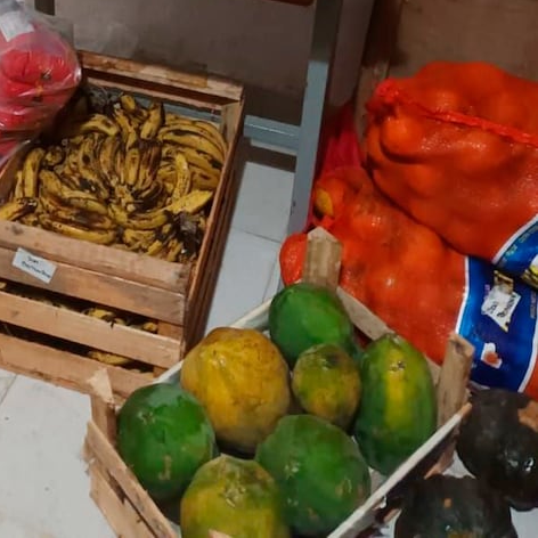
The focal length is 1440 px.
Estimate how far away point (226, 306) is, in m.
2.09
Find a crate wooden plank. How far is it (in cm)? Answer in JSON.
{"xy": [78, 252], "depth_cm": 183.8}
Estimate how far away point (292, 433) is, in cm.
166.9
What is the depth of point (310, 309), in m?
1.79
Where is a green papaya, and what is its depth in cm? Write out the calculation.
Pixel: (393, 402)
Opposite edges: (389, 474), (397, 335)
Size in the image = √((397 - 389)² + (474 - 335)²) = 139 px
Actual size ≈ 16.7 cm
Depth = focal length × actual size / size in the image = 1440 × 16.7 / 139 = 173.0 cm
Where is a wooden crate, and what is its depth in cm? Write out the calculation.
Pixel: (99, 261)
Opposite edges: (17, 371), (233, 83)
Size in the image = √((233 - 17)² + (371 - 83)²) = 360 px
Actual size ≈ 47.3 cm
Depth = focal length × actual size / size in the image = 1440 × 47.3 / 360 = 189.2 cm
